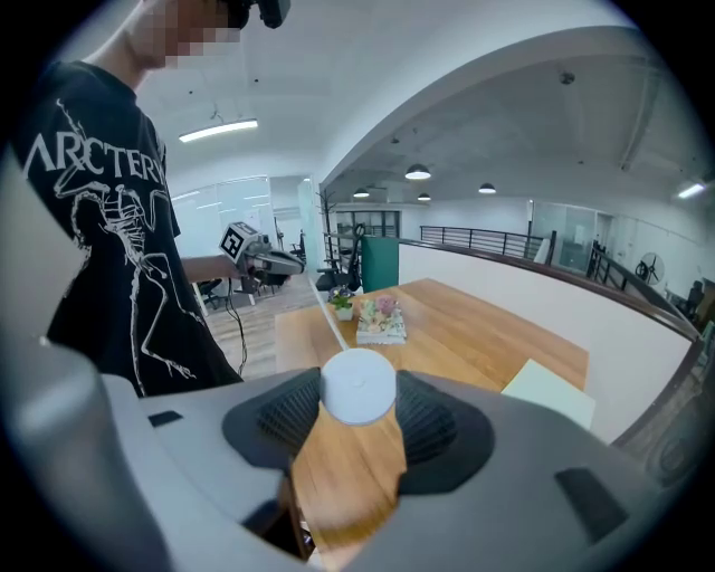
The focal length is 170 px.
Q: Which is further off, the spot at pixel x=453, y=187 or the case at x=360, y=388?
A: the spot at pixel x=453, y=187
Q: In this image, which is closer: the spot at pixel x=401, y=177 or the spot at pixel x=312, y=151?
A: the spot at pixel x=312, y=151
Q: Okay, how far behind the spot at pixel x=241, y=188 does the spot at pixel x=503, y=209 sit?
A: about 1.77 m
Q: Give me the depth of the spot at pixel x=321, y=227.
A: about 3.61 m
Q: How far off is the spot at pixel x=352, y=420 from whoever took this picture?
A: about 0.10 m
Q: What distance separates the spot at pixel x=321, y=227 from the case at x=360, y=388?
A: about 3.88 m
